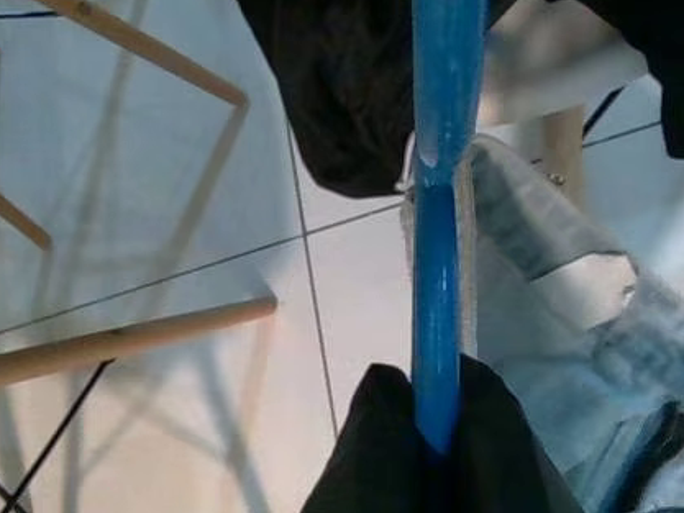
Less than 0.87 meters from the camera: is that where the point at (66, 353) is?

Yep

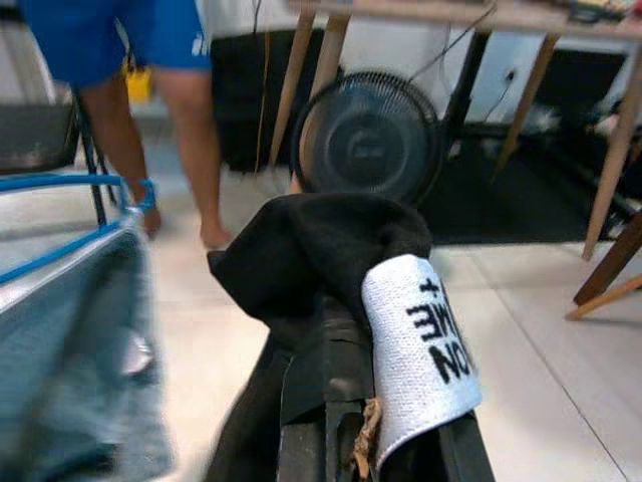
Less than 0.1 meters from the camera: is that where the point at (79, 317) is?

Nope

